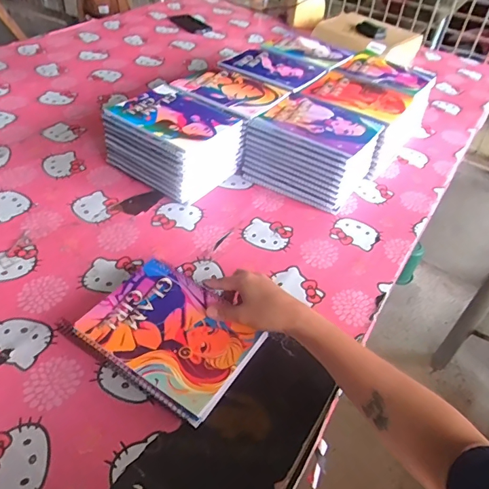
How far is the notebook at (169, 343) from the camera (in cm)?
54.1
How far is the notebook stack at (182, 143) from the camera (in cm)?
78.9
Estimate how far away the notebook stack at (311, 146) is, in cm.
81.1
